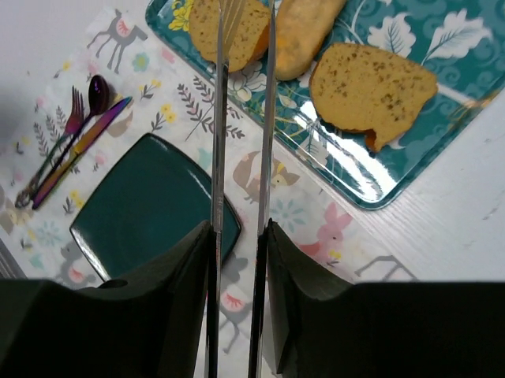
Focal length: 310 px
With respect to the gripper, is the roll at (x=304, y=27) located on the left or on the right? Right.
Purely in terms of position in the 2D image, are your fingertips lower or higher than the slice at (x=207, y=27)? Lower.
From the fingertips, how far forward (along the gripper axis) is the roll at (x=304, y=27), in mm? 240 millimeters.
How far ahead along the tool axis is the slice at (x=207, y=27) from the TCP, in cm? 28.2 centimeters.
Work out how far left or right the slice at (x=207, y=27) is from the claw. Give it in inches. Left: 1.9 inches.
